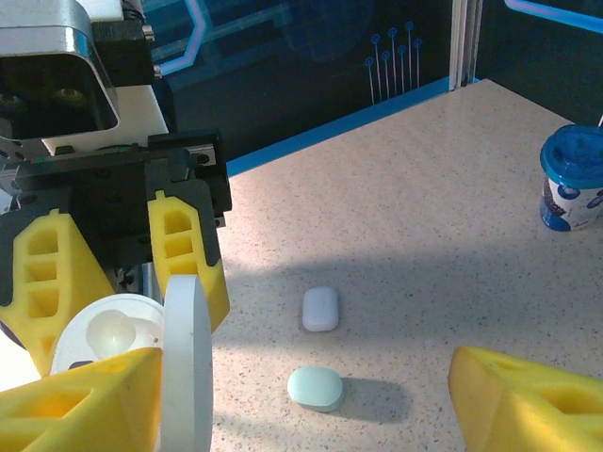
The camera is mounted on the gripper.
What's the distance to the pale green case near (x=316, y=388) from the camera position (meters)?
0.381

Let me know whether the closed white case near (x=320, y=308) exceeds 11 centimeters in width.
No.

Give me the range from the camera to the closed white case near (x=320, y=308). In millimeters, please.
453

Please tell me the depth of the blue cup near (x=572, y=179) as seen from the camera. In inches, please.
16.0

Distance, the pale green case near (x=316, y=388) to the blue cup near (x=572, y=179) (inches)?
14.2

